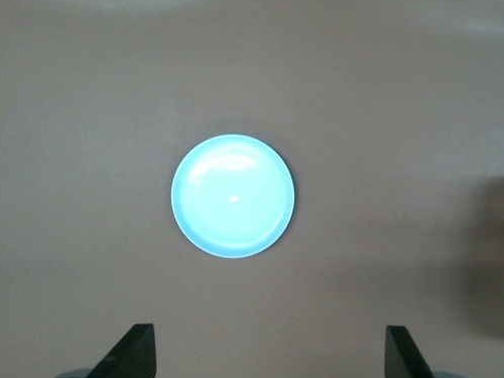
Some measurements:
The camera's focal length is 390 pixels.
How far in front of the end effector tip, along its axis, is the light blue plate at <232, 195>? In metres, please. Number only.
0.439
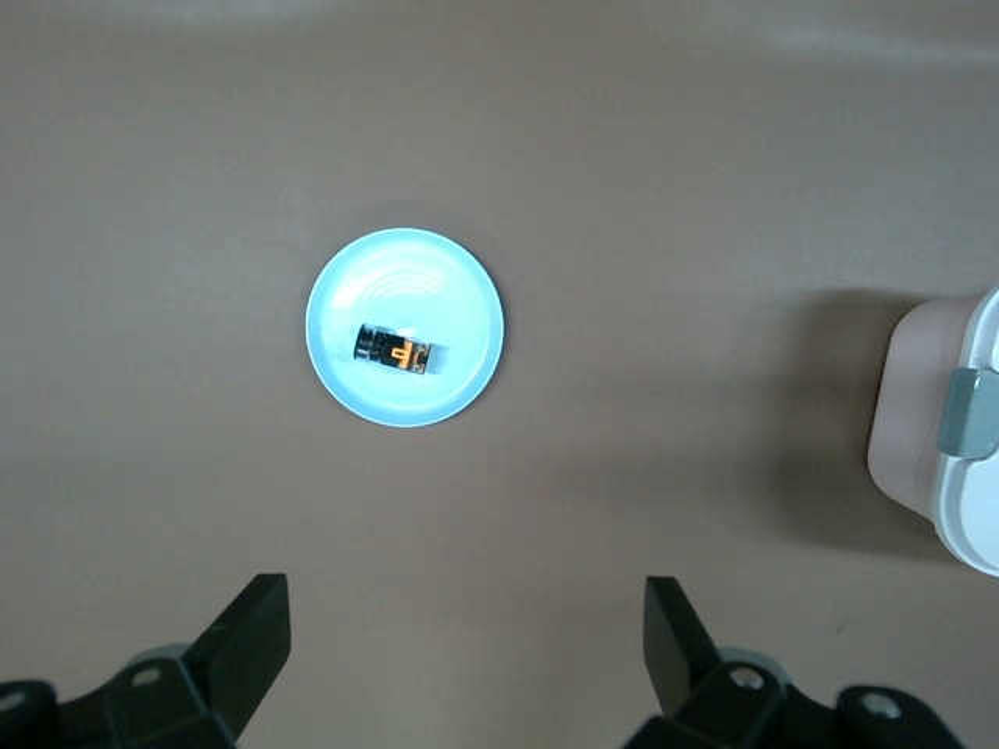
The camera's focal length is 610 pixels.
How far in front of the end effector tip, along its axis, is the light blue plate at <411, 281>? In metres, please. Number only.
0.421
